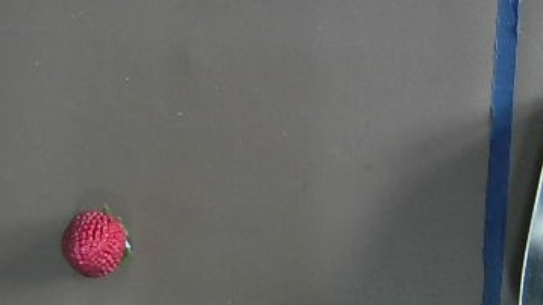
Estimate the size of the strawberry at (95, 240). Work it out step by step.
True size ≈ 3.2 cm
Opposite edges: (71, 265), (118, 218)
Size in the image = √((118 − 71)² + (265 − 218)²) = 66 px
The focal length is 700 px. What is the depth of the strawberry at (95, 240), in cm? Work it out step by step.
Depth = focal length × true size / size in the image = 700 × 3.2 / 66 = 33.9 cm
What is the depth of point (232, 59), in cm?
35.1
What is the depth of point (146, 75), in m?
0.36
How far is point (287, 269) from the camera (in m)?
0.35
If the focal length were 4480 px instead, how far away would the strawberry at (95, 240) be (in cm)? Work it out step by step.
Depth = focal length × true size / size in the image = 4480 × 3.2 / 66 = 217.2 cm
